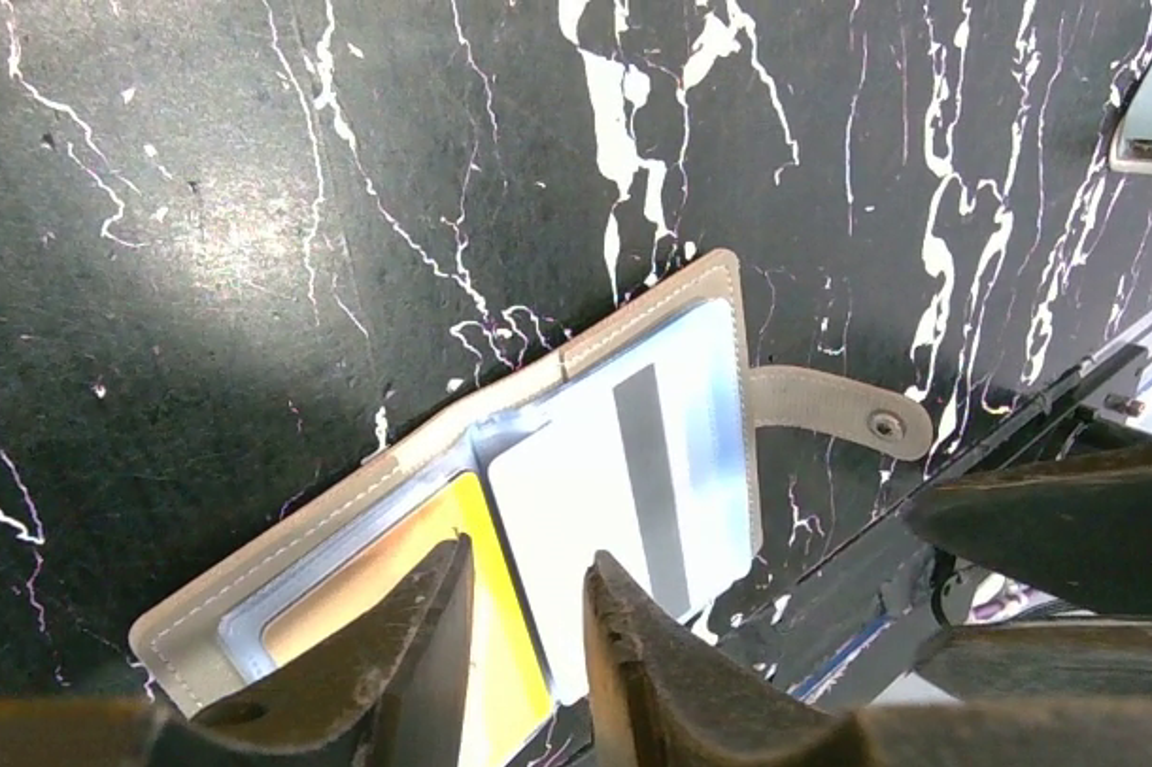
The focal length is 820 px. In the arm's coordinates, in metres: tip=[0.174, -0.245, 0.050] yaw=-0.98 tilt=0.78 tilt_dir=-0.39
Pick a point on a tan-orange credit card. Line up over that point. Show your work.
Tan-orange credit card: at (507, 690)
Spot straight below the gripper: (428, 493)
Error right in the picture: about 0.017 m
Error up in the picture: about -0.062 m
Picture right, in the arm's axes = (cos(yaw), sin(yaw)) = (cos(-0.98), sin(-0.98)) = (0.557, -0.830)
Picture up, in the arm's axes = (-sin(yaw), cos(yaw)) = (0.830, 0.557)
Move = error right * picture right + error up * picture up = 0.017 * (0.557, -0.830) + (-0.062) * (0.830, 0.557) = (-0.042, -0.049) m
New position = tip + move = (0.174, -0.245) + (-0.042, -0.049) = (0.132, -0.294) m
Distance to move = sqrt((-0.042)^2 + (-0.049)^2) = 0.065 m
Already lined up (within 0.02 m)? 0.065 >= 0.02, so no
